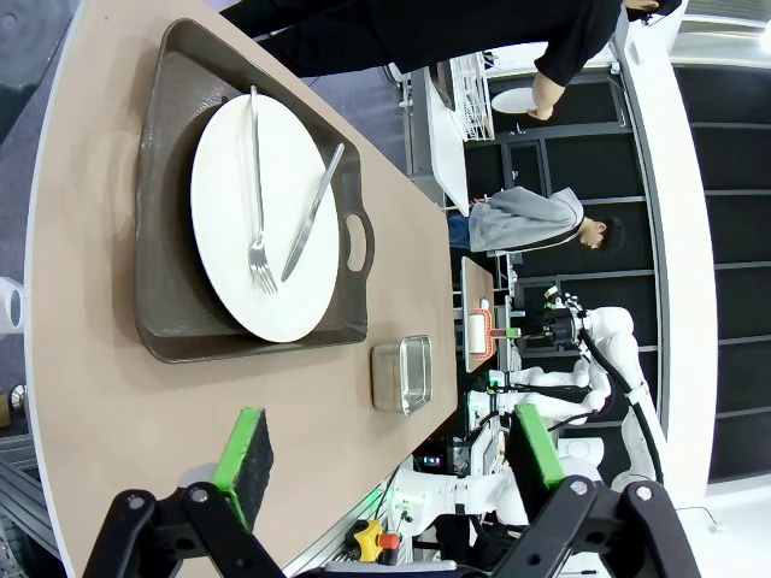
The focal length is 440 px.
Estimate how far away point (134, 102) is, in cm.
28.2
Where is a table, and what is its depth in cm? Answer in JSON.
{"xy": [98, 399], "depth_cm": 25.0}
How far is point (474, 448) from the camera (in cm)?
216.1
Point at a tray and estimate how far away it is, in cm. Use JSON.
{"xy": [158, 181], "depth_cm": 30.7}
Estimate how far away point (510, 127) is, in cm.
423.3
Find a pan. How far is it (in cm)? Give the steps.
Pixel: (404, 375)
Edge pixels: (400, 340), (402, 414)
Size in pixels = √((402 - 400)² + (414 - 340)²) = 74 px
Real size ≈ 11.3 cm
Distance = focal length × real size / size in pixels = 440 × 11.3 / 74 = 67.2 cm
